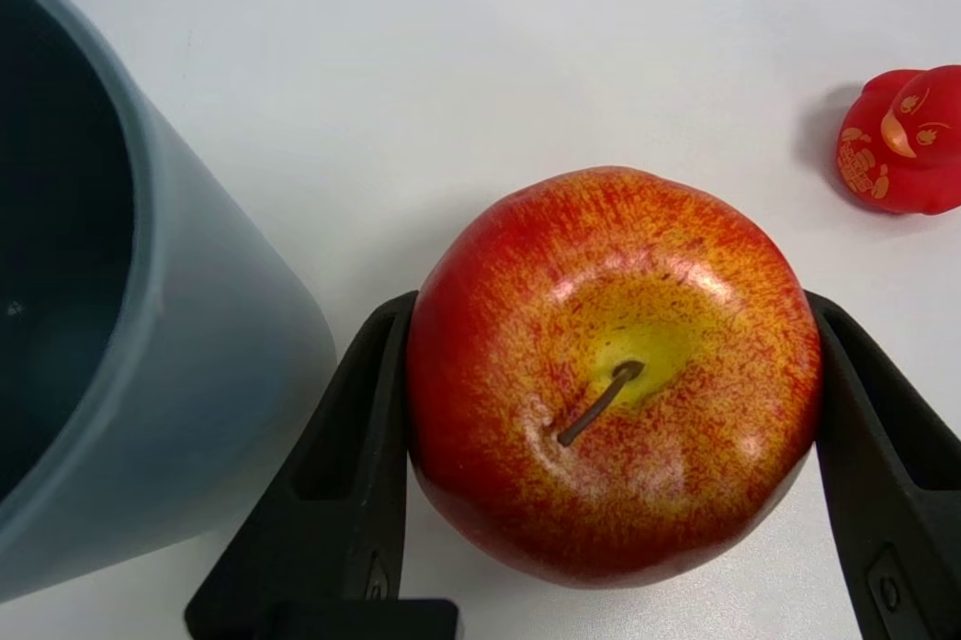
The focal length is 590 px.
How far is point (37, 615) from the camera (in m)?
0.14
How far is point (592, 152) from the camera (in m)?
0.18
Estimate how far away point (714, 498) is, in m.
0.09
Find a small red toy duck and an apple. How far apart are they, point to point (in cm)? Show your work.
Small red toy duck: pixel (933, 113), depth ≈ 15.9 cm
Apple: pixel (615, 347), depth ≈ 9.1 cm
Offset in the image plane ≈ 11.1 cm
Depth offset = 15.9 − 9.1 = 6.8 cm
Straight-line distance = √(offset in the image plane² + depth offset²) = √(11.1² + 6.8²) = 13.0 cm
